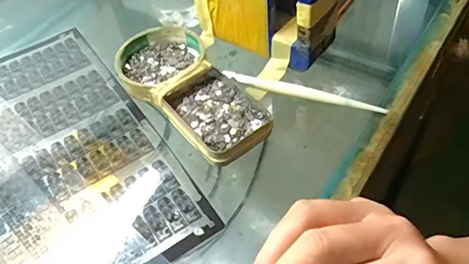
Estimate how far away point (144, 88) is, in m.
0.39
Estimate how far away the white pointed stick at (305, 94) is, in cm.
36.8
